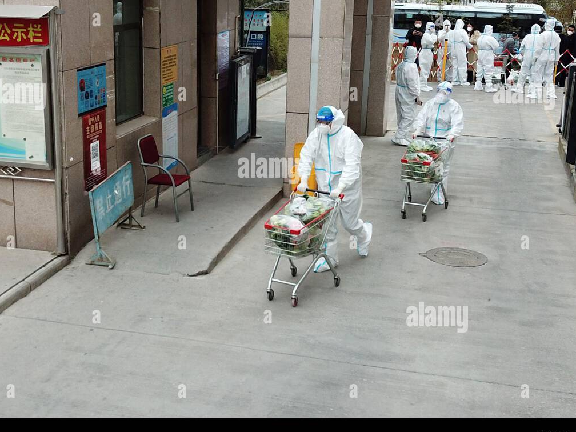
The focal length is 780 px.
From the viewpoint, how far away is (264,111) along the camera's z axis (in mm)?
18557

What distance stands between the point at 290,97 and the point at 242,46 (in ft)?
18.1

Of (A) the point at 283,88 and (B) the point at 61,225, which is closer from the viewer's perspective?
(B) the point at 61,225

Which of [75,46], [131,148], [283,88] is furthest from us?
[283,88]

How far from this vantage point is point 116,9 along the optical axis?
10.1 metres

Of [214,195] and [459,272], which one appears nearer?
[459,272]

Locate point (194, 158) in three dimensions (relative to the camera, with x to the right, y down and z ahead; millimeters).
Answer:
(-1539, -940, 12687)

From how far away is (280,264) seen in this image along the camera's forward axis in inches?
362

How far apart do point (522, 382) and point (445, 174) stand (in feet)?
17.4

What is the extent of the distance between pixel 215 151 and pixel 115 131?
4.16 meters

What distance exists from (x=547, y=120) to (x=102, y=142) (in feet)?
42.1

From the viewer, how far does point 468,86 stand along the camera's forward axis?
81.9 ft

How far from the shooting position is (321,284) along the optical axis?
867 cm

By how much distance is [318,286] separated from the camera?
339 inches

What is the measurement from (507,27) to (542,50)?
15429 millimetres

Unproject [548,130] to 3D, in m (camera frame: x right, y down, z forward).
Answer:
(5.85, -1.94, 17.62)

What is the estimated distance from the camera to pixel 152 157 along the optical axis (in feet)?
34.1

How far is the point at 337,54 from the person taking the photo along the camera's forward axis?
11.0 m

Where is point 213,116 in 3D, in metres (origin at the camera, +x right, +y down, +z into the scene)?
(-1.31, -1.75, 13.59)

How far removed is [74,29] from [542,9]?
3400 cm

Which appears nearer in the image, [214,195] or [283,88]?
[214,195]

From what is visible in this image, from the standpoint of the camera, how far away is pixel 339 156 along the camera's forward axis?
29.1 ft

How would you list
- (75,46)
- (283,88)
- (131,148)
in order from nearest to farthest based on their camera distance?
(75,46) → (131,148) → (283,88)
